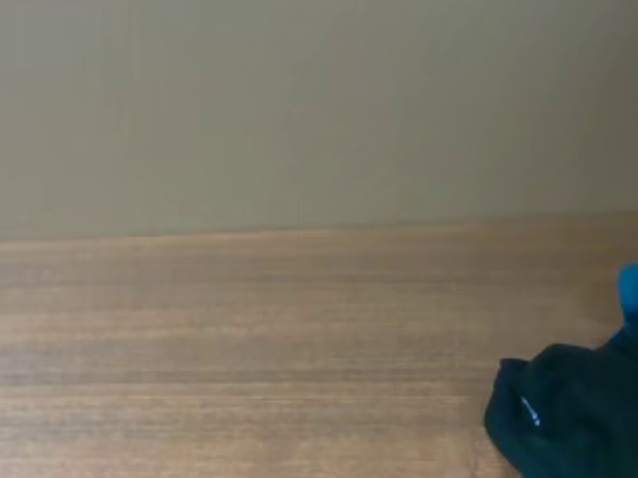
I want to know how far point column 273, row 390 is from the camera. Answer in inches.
16.5
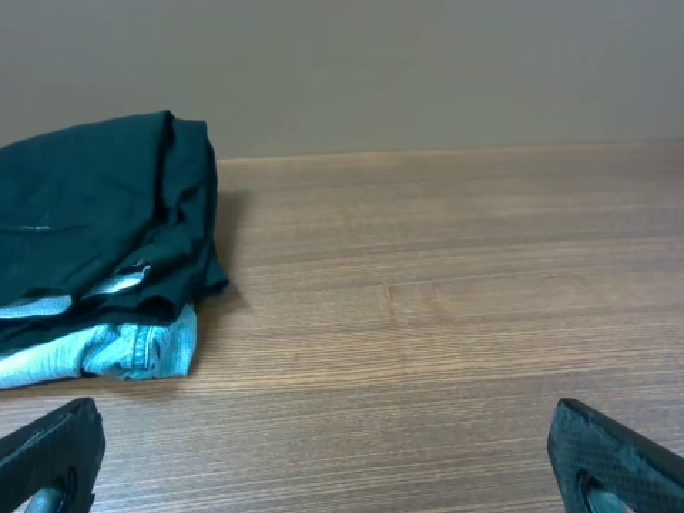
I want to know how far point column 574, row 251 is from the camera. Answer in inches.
16.8
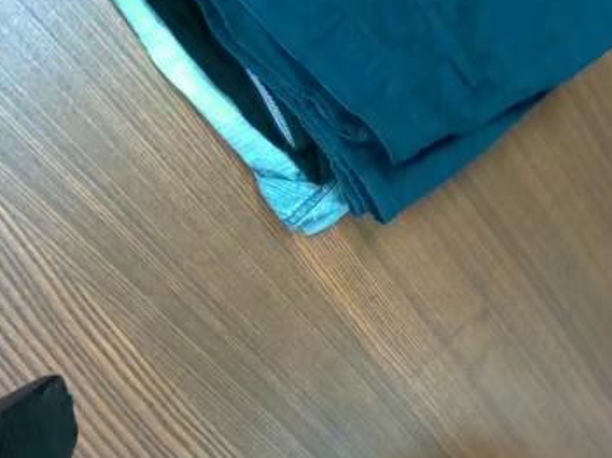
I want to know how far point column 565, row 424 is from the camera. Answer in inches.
20.0
